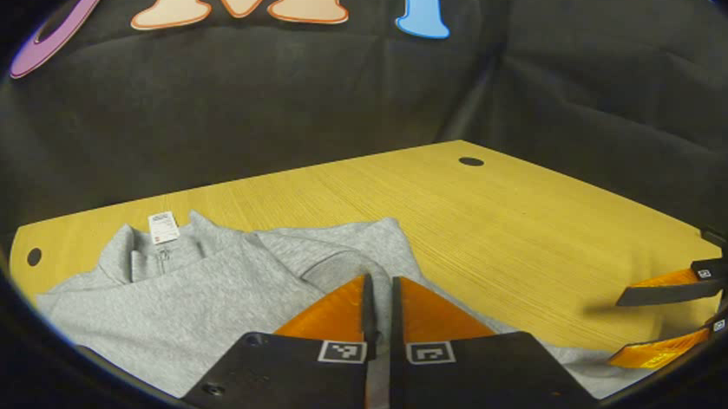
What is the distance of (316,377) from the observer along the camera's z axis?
2.36 inches

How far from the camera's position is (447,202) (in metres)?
0.395

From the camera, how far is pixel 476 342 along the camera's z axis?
0.235 feet

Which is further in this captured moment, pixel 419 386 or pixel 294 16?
pixel 294 16

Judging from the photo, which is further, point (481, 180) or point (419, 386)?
point (481, 180)

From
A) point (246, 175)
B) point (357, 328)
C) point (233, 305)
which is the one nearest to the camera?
point (357, 328)

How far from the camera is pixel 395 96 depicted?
1.753 feet

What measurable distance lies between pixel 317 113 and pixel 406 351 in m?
0.508

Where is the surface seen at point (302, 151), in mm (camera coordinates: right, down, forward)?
(-125, -119, 535)

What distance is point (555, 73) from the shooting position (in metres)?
0.587

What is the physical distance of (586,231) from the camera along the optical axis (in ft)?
0.983

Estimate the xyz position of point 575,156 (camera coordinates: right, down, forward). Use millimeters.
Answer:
(639, -151, 650)

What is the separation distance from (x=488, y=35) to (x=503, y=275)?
70.7cm

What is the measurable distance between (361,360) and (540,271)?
0.261 meters

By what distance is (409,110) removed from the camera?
1.851ft

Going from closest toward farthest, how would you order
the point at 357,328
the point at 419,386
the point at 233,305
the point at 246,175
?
the point at 419,386 → the point at 357,328 → the point at 233,305 → the point at 246,175

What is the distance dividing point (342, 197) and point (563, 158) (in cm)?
71.7

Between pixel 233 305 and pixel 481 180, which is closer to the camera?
pixel 233 305

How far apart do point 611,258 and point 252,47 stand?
0.673 m

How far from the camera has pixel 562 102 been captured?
0.616m

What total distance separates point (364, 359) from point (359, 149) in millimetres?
536

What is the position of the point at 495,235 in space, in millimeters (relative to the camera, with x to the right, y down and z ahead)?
(163, 47, 316)

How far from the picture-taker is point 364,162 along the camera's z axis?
0.550 metres
